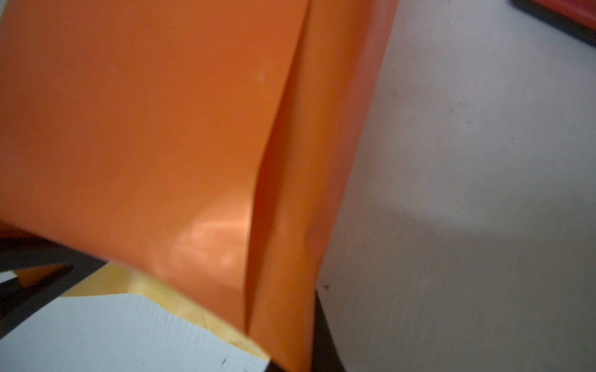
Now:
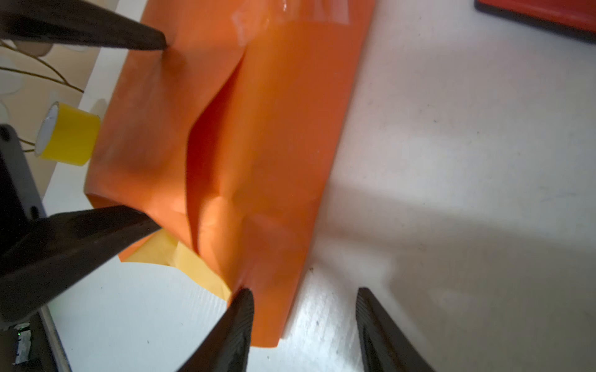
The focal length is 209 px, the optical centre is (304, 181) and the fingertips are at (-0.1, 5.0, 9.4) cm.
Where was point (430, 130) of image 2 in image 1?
[462, 131]
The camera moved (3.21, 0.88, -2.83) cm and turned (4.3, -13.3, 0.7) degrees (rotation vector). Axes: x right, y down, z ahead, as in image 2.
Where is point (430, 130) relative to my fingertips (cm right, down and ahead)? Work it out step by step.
Match in image 1: (462, 131)
Lens distortion: small
Corrected for the turn = (462, 131) rotated by (-4.3, 13.3, -0.7) degrees = (551, 135)
Shift in x = 551 - 430 = 121 px
Pixels from centre = 551 - 304 = 247 px
Depth = (focal length * move right - pixels from centre * move ahead) / shift = (209 * 3.21 - 247 * (-2.83)) / 121 = (670.89 - (-699.01)) / 121 = 1369.9 / 121 = 11.3 cm
Right of the camera ~ 6.8 cm
Down from the camera ~ -2.6 cm
From the fingertips = (right, down, depth) - fingertips = (6.8, -2.6, 11.3) - (-0.1, 5.0, 9.4) = (6.9, -7.6, 1.9) cm
If I closed now, would that point be between the fingertips? no
